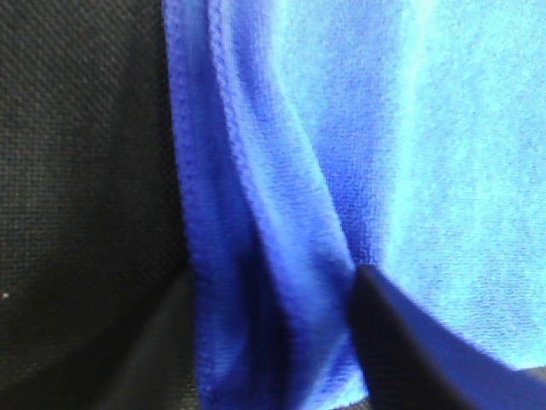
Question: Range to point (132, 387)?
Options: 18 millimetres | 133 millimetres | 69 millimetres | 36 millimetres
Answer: 69 millimetres

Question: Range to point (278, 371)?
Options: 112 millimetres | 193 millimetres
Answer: 112 millimetres

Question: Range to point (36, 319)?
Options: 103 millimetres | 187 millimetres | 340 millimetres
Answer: 103 millimetres

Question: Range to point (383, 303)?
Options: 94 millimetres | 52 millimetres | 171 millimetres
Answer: 94 millimetres

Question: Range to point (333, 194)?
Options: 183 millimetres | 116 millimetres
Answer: 116 millimetres

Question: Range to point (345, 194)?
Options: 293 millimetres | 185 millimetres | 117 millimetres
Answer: 117 millimetres

